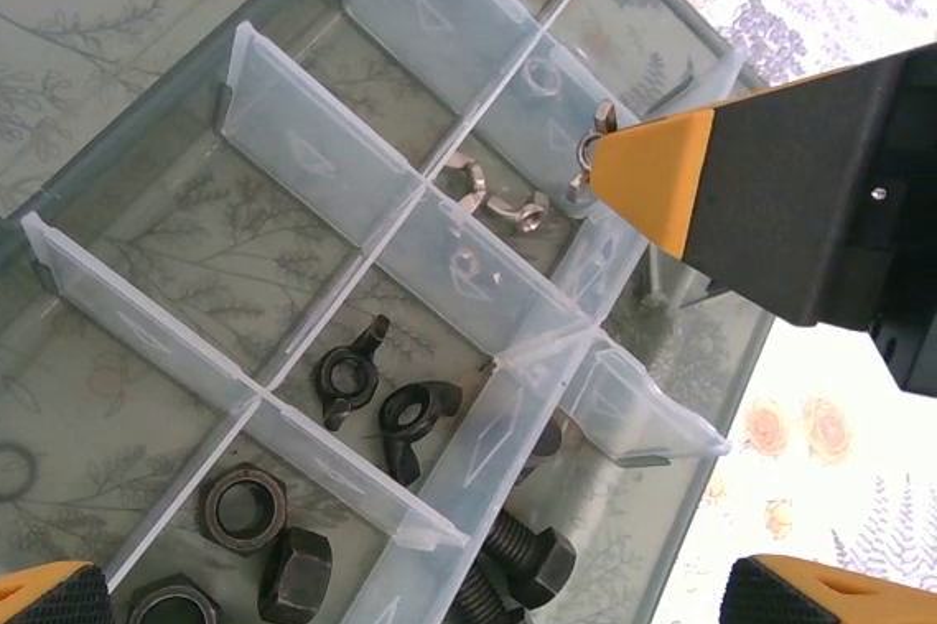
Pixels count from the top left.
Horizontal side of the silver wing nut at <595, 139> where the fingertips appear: left
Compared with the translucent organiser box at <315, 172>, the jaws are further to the right in the image.
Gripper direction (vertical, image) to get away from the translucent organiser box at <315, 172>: down.
